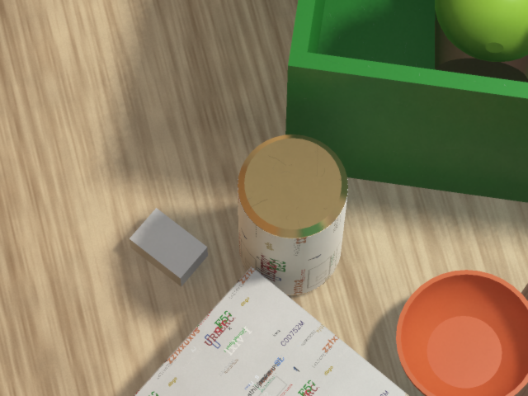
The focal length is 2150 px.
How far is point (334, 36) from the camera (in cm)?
144.2
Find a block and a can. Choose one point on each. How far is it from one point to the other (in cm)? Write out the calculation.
Block: pixel (168, 247), depth ≈ 137.6 cm
Can: pixel (292, 212), depth ≈ 127.4 cm
Offset across the image ≈ 8.1 cm
Depth offset = 137.6 - 127.4 = 10.2 cm
Distance = sqrt(offset across the image^2 + depth offset^2) = sqrt(8.1^2 + 10.2^2) = 13.0 cm
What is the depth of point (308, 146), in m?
1.29
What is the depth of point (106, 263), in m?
1.39
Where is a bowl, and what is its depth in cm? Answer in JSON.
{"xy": [464, 336], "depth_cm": 137.0}
